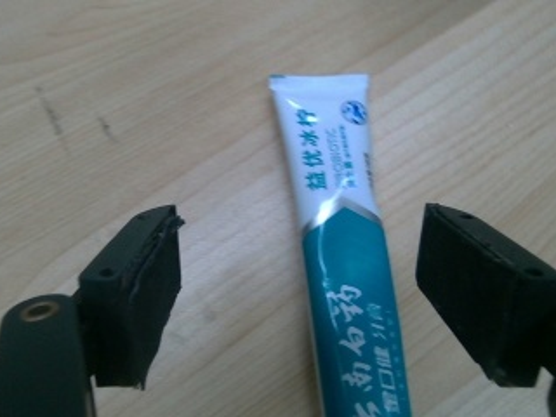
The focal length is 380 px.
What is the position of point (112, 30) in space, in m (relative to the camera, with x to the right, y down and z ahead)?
(-0.086, -0.092, 0.190)

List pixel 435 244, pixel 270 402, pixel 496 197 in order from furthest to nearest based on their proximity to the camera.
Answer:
pixel 496 197 → pixel 270 402 → pixel 435 244

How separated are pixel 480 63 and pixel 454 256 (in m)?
0.142

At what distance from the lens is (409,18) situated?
194mm

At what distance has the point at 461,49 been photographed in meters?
0.190

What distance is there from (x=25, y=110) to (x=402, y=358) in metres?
0.204

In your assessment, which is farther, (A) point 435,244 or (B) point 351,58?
(B) point 351,58

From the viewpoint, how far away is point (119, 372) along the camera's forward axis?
0.233 feet

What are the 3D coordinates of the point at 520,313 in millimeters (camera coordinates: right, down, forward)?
(44, 19, 71)

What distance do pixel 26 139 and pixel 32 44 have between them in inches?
2.10

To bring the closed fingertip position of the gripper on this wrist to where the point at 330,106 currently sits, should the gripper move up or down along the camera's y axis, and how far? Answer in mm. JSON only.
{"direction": "up", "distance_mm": 53}

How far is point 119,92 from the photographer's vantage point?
0.598 feet

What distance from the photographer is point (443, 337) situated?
0.159 m

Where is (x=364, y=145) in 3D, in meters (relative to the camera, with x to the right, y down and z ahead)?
(0.037, -0.027, 0.164)

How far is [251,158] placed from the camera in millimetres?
176

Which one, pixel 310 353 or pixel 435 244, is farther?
pixel 310 353

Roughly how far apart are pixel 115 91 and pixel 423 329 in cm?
17.9

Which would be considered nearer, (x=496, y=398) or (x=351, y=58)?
(x=496, y=398)

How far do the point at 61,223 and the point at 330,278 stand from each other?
0.123m

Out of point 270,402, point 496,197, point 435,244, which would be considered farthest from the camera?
point 496,197

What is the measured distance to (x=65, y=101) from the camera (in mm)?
181

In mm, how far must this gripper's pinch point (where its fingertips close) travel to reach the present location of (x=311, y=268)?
37

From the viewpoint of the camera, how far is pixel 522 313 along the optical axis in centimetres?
7.1

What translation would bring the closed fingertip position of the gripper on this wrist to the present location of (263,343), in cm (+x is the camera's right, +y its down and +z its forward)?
(-1.0, 4.9, 4.4)

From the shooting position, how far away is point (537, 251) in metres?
0.168

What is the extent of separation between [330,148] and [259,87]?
5.2 cm

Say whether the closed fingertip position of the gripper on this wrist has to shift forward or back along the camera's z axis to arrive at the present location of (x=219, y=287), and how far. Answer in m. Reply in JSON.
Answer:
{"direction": "forward", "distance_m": 0.049}
